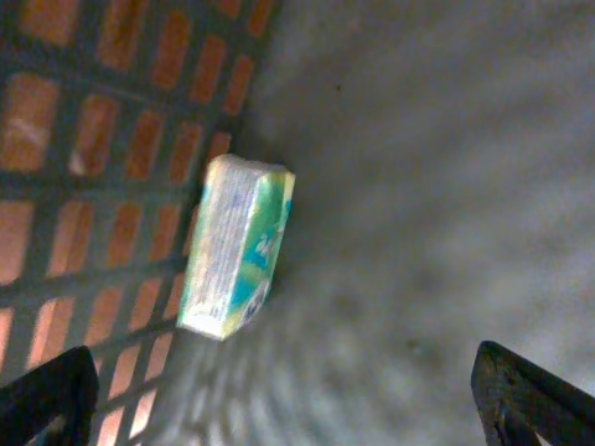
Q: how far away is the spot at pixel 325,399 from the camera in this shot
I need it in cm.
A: 21.6cm
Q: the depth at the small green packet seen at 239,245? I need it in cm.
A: 16.9cm
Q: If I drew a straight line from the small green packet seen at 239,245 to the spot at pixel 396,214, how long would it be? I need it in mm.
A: 80mm
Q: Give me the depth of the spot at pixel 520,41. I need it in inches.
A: 7.1in
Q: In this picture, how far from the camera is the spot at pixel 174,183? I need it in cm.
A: 18.4cm
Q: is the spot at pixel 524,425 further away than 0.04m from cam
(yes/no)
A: yes
